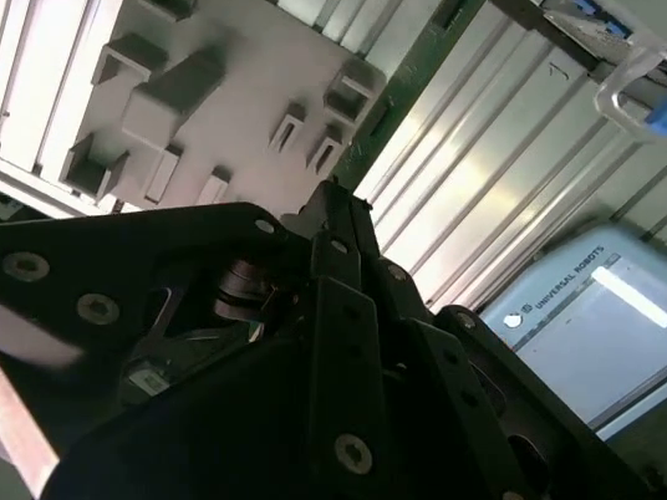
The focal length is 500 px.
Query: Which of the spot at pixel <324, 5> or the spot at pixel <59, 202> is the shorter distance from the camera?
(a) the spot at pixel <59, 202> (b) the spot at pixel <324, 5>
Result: b
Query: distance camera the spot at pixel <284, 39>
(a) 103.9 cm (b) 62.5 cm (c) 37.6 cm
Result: c
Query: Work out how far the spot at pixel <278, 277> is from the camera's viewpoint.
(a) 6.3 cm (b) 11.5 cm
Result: b
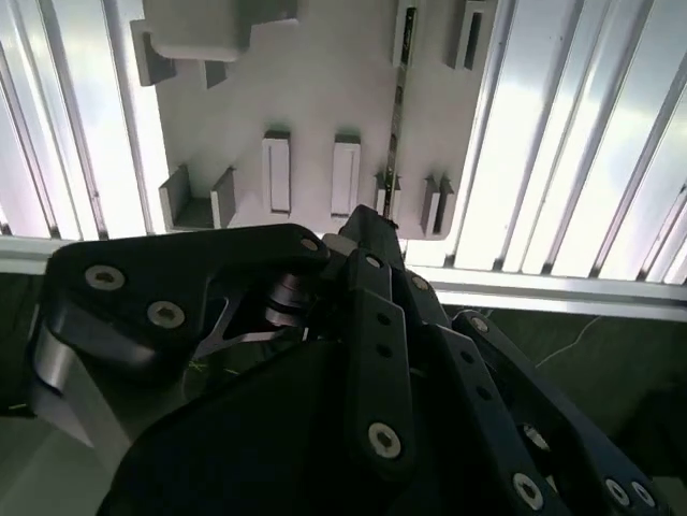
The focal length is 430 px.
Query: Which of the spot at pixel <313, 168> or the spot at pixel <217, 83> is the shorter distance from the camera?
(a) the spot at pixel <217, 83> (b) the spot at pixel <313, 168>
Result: a
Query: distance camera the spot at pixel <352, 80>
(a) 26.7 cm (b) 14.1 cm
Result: a
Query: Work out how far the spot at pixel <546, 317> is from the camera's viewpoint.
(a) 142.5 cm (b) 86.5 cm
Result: a
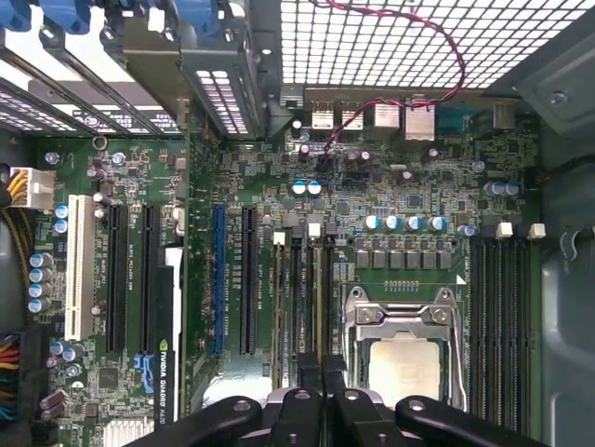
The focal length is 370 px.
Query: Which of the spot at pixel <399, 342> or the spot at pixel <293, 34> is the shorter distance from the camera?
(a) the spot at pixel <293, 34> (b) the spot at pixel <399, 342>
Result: a
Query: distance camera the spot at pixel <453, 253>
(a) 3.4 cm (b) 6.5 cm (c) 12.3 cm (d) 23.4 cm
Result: d
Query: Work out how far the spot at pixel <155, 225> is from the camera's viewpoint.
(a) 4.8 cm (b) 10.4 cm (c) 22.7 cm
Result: c
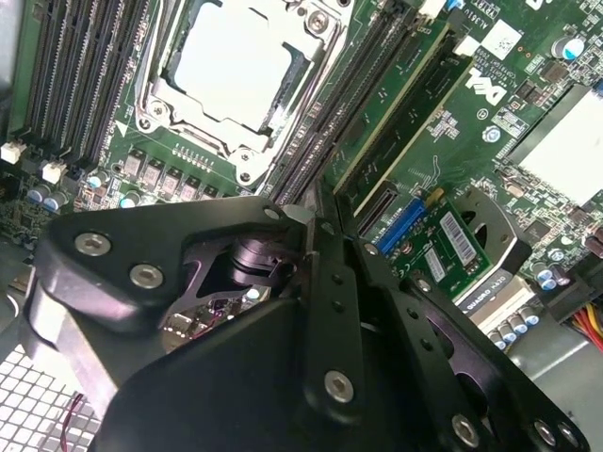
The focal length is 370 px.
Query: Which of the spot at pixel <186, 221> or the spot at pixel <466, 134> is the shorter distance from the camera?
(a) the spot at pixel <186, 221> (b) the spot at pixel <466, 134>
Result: a
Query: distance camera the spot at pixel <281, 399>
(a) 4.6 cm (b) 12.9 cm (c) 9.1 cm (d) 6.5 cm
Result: d
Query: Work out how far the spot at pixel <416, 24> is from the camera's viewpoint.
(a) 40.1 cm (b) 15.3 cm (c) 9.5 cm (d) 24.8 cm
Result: b
